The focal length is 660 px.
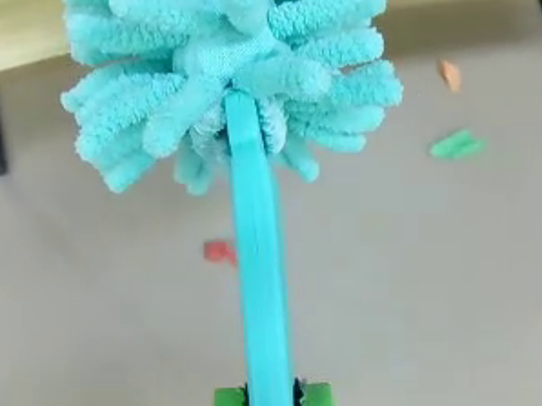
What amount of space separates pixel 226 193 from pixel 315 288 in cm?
7.8

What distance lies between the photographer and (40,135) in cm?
36.4

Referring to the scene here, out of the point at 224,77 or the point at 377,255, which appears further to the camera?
the point at 377,255

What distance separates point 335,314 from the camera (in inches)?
15.60

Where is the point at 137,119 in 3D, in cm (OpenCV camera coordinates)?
(-2.9, -1.8, 14.1)

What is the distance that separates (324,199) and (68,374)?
184 mm

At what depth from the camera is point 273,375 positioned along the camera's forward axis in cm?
13.5

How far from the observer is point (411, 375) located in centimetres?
40.5

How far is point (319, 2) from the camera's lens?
0.139 m

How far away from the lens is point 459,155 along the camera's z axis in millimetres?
429

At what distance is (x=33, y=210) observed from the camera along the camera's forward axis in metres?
0.359

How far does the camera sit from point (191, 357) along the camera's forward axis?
372 mm

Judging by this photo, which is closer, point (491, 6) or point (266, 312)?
point (266, 312)

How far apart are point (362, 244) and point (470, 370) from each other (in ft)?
0.374

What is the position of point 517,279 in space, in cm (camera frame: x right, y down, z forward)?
(17.0, 5.1, 43.2)

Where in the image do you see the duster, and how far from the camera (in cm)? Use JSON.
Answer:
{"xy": [228, 8], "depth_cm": 13.0}

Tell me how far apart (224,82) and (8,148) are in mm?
262

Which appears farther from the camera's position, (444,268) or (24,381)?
(444,268)
